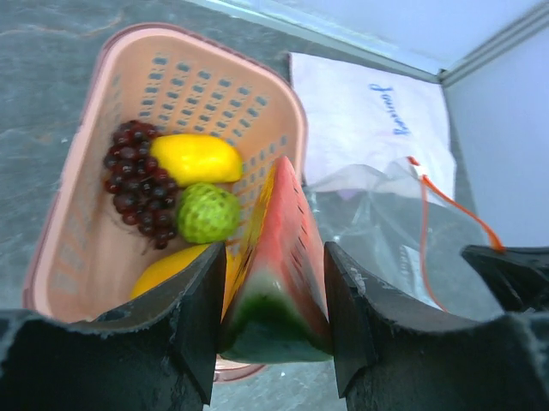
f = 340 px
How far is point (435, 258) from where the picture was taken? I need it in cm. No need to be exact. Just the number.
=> 66
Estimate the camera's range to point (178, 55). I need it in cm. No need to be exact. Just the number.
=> 32
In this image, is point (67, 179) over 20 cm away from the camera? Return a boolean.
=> True
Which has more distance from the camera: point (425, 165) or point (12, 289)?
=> point (425, 165)
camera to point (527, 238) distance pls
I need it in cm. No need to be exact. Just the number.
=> 72
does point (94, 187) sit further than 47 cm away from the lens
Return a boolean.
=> False
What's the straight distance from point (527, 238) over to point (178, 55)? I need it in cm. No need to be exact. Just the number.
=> 78
